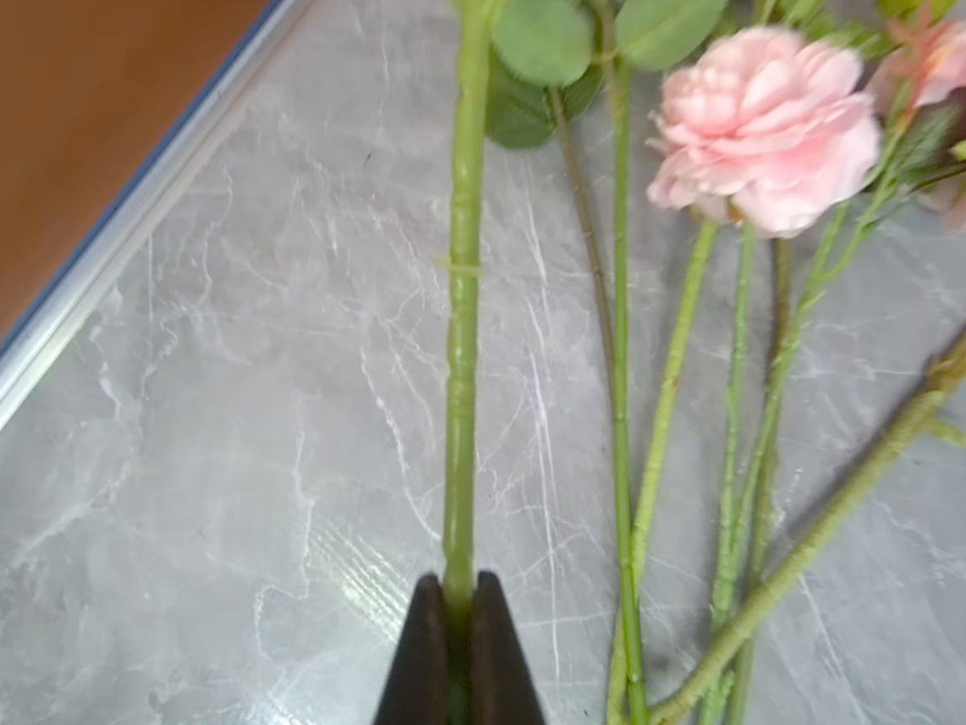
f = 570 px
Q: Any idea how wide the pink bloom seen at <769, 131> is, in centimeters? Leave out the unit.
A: 7.7
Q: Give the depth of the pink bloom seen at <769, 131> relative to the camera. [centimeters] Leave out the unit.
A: 19.0
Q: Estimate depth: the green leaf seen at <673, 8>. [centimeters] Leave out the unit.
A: 22.7
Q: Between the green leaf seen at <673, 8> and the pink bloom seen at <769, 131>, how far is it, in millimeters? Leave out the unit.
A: 69
